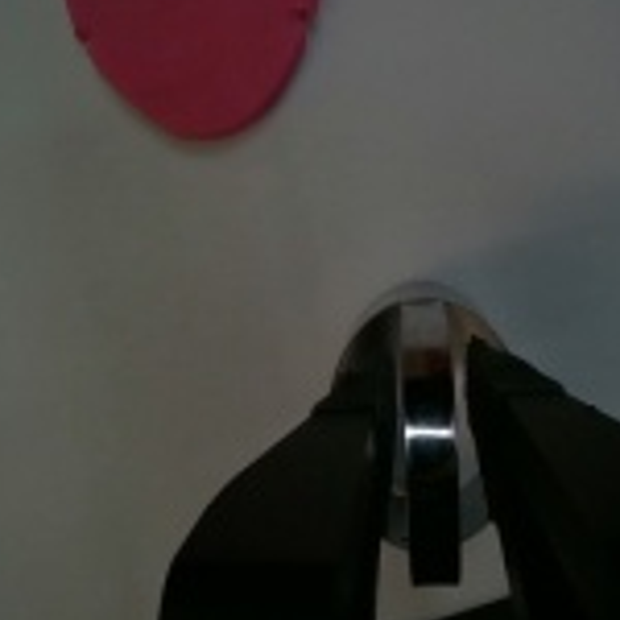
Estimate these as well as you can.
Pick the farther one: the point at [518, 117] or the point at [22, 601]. the point at [22, 601]
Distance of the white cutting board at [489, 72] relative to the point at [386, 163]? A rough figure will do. 0.03 m
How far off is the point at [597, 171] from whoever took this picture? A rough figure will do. 0.15 m
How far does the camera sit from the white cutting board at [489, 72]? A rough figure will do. 0.16 m
